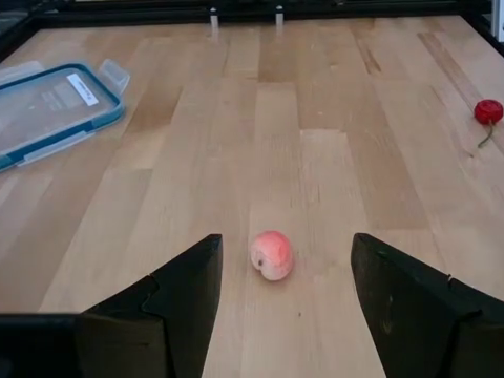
Would the small pink fruit seen at (270, 247) need a longer hook than the blue-rimmed lid to pull it in to the camera?
Answer:
no
Splitting the picture with one vertical line so the blue-rimmed lid and the small pink fruit seen at (270, 247) land on different sides, which side gets the blue-rimmed lid: left or right?
Answer:
left
Which has fewer pixel columns between it and the image's left edge: the blue-rimmed lid or the small pink fruit seen at (270, 247)?
Answer:
the blue-rimmed lid
If a ripple spread out evenly in all directions from the camera, which object would it pass second, the small pink fruit seen at (270, 247) or the blue-rimmed lid?
Answer:
the blue-rimmed lid
